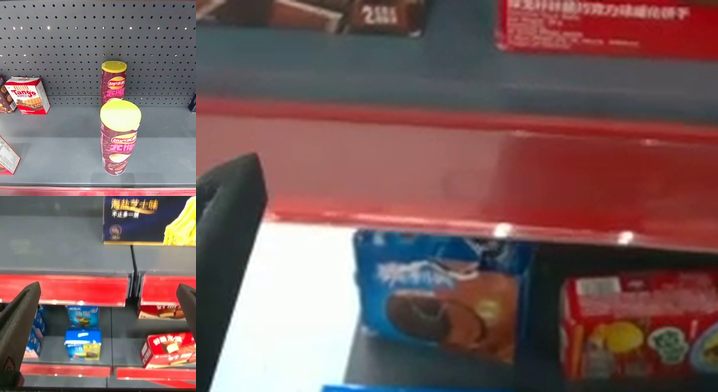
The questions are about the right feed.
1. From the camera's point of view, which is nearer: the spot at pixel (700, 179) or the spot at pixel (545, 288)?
spot at pixel (700, 179)
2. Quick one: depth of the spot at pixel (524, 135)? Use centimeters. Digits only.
23.7
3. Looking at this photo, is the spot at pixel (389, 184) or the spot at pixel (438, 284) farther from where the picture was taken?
spot at pixel (438, 284)
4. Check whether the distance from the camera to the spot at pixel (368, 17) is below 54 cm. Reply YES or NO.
YES.
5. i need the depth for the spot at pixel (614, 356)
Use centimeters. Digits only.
59.6
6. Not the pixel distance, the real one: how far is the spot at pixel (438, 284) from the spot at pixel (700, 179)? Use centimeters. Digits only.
39.2
